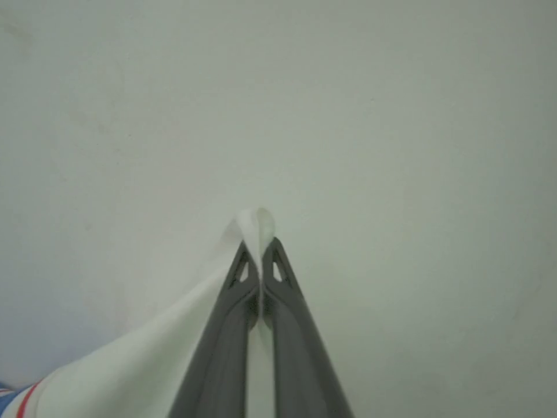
[INFO] the spot at column 491, row 242 depth (from camera): 16.5 centimeters.
[INFO] the spot at column 387, row 314 z-depth: 14.8 centimeters.
[INFO] sensor-to-spot at column 396, row 344 distance: 14.8 centimeters.
